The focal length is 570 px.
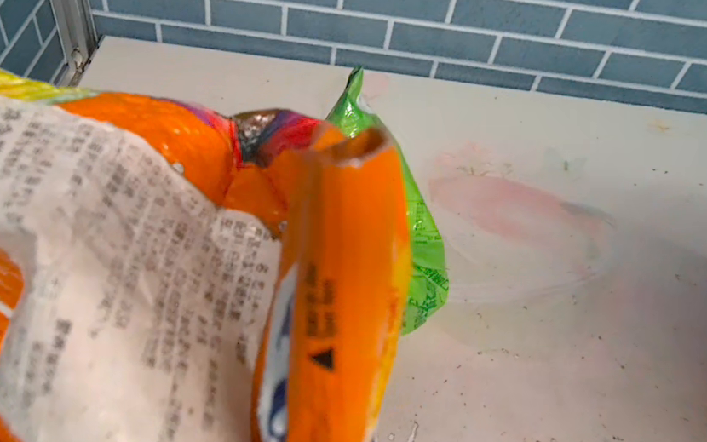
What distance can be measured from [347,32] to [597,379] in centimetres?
41.8

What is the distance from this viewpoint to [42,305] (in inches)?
2.96

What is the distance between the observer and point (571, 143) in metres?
0.631

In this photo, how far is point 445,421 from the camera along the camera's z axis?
1.365 feet

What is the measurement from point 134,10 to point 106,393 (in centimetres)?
65.9

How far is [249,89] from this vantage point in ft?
1.992

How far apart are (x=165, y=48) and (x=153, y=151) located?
0.582m

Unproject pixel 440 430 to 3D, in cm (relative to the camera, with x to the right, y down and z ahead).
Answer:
(5.8, 13.9, 41.1)

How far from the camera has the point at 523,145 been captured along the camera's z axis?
2.020ft

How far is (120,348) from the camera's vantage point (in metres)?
0.076

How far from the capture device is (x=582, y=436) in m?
0.428

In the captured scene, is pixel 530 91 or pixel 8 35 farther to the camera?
pixel 530 91

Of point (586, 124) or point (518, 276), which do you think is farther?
point (586, 124)

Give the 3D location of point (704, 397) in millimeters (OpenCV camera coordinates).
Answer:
(266, 127, 467)

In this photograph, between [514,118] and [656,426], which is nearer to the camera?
[656,426]

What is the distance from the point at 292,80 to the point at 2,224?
22.18 inches

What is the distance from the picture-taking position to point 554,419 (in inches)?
17.00
